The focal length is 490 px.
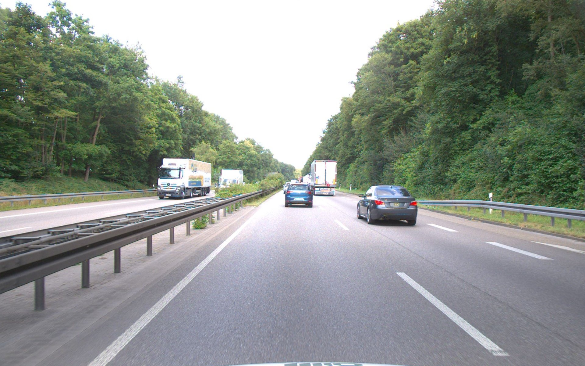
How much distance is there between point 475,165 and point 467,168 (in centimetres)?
124

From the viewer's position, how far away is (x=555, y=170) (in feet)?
70.3

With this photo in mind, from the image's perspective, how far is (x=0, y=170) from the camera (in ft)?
113

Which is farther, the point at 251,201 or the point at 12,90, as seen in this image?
the point at 12,90

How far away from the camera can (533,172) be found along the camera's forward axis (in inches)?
922

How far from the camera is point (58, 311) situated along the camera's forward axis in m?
5.86

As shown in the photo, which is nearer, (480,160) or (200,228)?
(200,228)

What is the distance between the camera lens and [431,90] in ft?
122

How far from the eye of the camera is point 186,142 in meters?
77.9

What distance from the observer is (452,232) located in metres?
15.8

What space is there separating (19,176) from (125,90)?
12.9m

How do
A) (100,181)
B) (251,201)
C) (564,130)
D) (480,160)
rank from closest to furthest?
1. (564,130)
2. (480,160)
3. (251,201)
4. (100,181)

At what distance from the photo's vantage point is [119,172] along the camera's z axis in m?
59.0

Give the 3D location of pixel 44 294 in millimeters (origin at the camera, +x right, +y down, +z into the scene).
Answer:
(-3636, 1566, 7075)

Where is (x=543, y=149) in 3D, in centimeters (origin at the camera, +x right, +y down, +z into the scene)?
(1117, -130, 2237)

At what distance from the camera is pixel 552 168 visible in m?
21.3

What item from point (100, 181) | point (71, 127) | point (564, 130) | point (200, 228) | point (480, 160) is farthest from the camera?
point (100, 181)

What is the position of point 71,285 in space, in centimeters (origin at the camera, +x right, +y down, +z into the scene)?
(-348, 156, 760)

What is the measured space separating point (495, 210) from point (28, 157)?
33893 millimetres

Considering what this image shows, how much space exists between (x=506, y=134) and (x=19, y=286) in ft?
90.3

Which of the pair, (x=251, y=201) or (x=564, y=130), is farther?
(x=251, y=201)

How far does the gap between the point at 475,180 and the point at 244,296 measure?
86.7 ft

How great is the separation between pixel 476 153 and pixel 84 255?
2890cm
